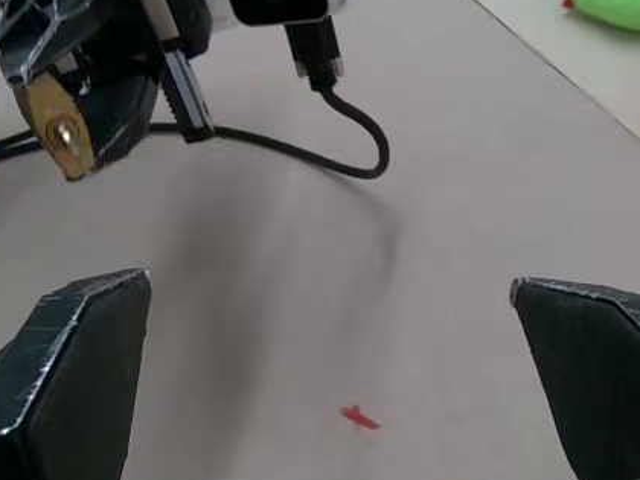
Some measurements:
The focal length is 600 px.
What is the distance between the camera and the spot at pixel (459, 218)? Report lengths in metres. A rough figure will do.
0.31 metres from the camera.
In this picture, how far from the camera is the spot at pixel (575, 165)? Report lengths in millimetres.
I'd say 344 millimetres.
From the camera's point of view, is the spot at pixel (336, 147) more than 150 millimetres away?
yes
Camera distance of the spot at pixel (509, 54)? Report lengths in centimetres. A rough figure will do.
I'd estimate 44 centimetres.
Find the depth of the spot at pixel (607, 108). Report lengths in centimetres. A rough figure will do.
Somewhere near 38 centimetres.
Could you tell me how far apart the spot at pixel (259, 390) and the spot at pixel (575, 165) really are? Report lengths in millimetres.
219 millimetres
